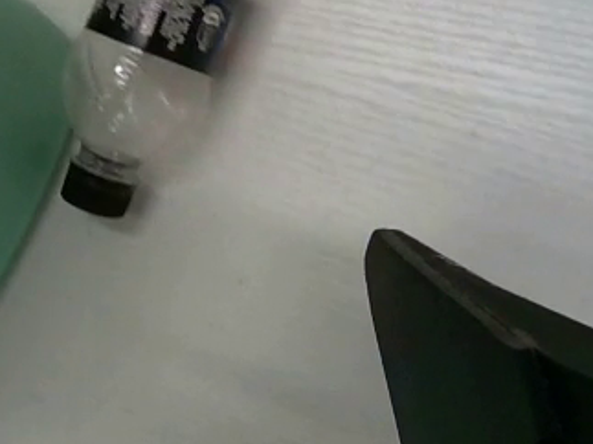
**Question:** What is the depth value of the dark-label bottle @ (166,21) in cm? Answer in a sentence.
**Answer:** Looking through the camera, the dark-label bottle @ (166,21) is about 26.5 cm away.

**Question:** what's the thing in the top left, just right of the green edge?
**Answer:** A clear plastic bottle

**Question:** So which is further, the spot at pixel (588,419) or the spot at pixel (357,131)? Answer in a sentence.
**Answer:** Between the spot at pixel (357,131) and the spot at pixel (588,419), the one that lies farther from the camera is the spot at pixel (357,131).

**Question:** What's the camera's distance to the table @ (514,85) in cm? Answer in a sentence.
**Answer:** The table @ (514,85) has a depth from the camera of 29.0 cm.

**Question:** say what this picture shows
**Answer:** A clear plastic bottle lies on a pale surface next to a green object, with a dark object poking in at the lower right.

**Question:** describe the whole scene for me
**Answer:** The view looks down on a whitish surface with faint streaks. A clear bottle with a black cap and dark label lies at the upper left, beside a smooth green object cut off by the left edge. A dark, pointed shape, possibly part of the gripper, fills the lower right corner.

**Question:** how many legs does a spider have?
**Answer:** A spider has eight legs.

